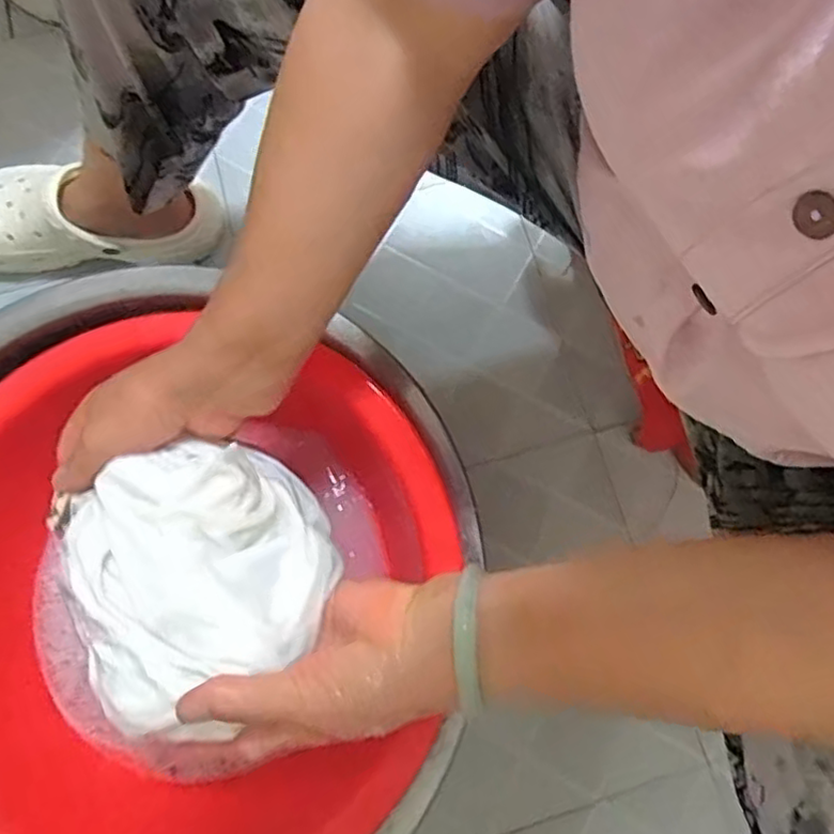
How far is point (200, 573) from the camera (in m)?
0.345
